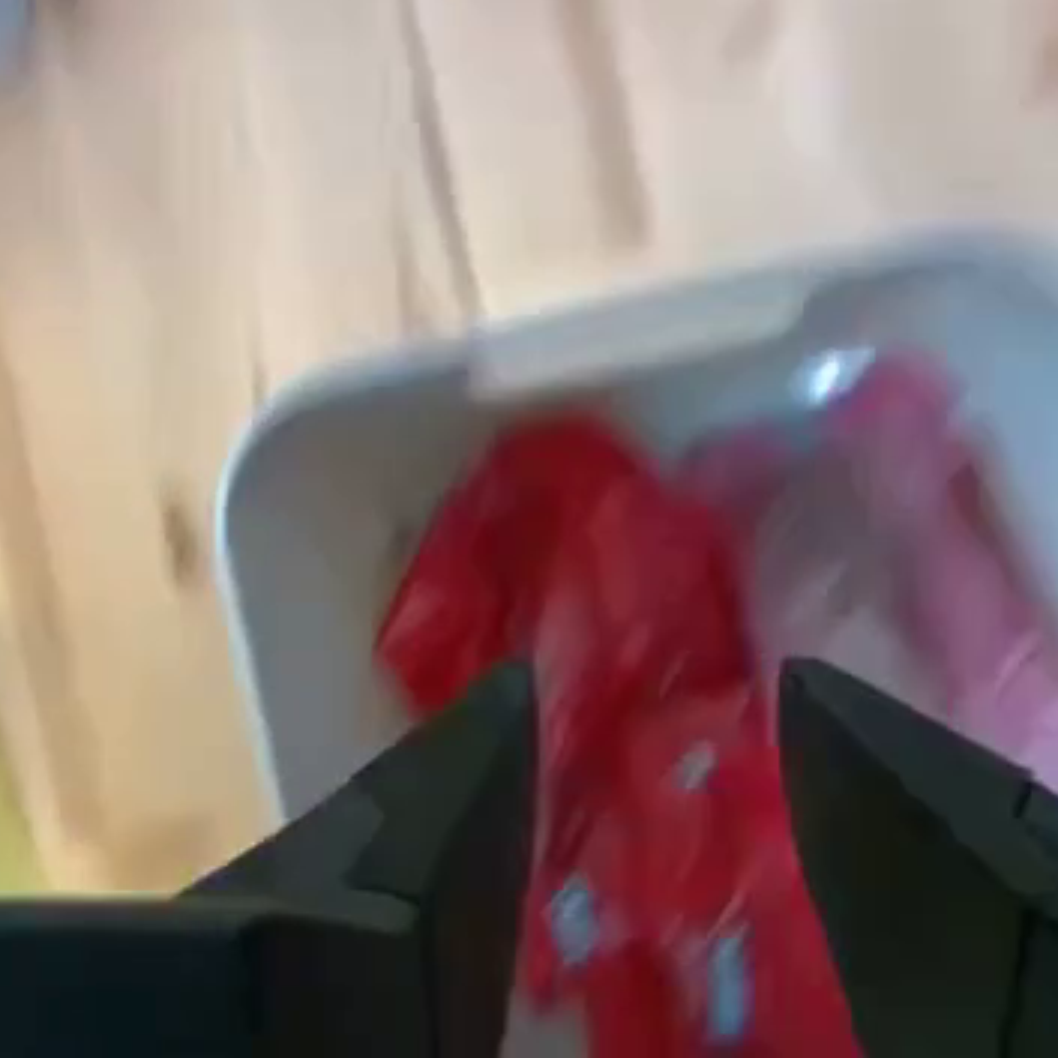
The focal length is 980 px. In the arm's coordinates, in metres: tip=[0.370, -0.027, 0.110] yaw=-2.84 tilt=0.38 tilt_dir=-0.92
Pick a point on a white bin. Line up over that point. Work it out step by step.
White bin: at (639, 343)
Going straight down, the gripper lands at: (681, 625)
Offset right in the image ≈ -0.005 m
Offset up in the image ≈ 0.049 m
Image right, in the arm's axes = (cos(yaw), sin(yaw)) = (cos(-2.84), sin(-2.84)) = (-0.955, -0.297)
Image up, in the arm's axes = (-sin(yaw), cos(yaw)) = (0.297, -0.955)
Move = offset right * image right + offset up * image up = -0.005 * (-0.955, -0.297) + 0.049 * (0.297, -0.955) = (0.019, -0.045) m
New position = tip + move = (0.370, -0.027) + (0.019, -0.045) = (0.389, -0.072) m
Distance to move = sqrt(0.019^2 + (-0.045)^2) = 0.049 m
Lined up before moving (within 0.02 m)? 0.049 >= 0.02, so no
